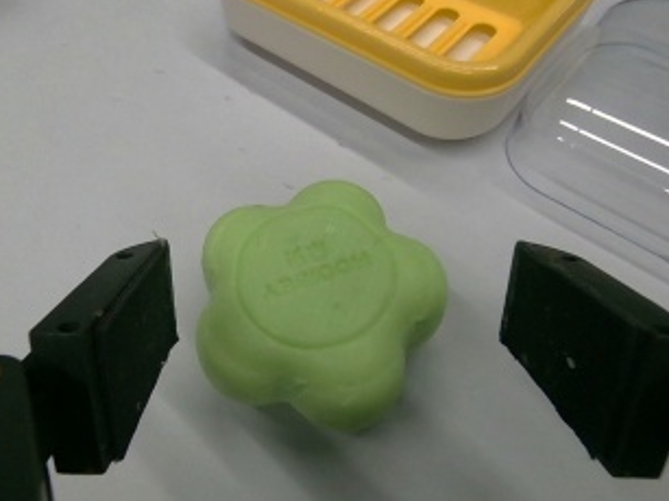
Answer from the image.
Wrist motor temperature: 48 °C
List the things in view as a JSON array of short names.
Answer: ["green flower-shaped soap", "yellow and white slotted dish", "clear plastic cover", "black gripper jaws", "white table"]
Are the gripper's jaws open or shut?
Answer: Open
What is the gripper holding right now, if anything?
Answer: Nothing
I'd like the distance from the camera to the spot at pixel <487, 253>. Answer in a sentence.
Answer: Its depth is about 0.157m.
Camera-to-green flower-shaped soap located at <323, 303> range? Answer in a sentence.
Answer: It's 0.109m away.
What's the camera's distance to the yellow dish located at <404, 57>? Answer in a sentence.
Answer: I'd estimate 0.155m.
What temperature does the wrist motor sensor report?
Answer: The wrist motor sensor reports 48 °C.
